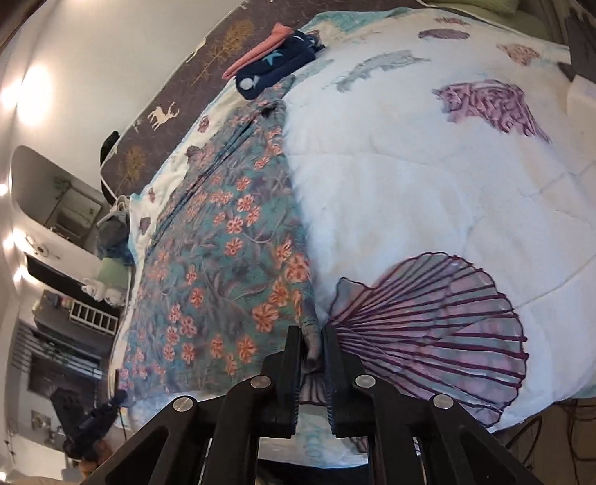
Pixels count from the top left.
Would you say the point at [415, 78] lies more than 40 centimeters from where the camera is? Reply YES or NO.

NO

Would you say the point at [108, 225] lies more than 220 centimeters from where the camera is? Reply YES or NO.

NO

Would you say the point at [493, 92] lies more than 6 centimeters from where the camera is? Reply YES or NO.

YES

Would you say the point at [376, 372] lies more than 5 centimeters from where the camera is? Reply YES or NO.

YES

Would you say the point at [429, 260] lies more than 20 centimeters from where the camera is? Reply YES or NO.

NO

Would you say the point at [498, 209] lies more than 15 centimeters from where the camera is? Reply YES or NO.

NO

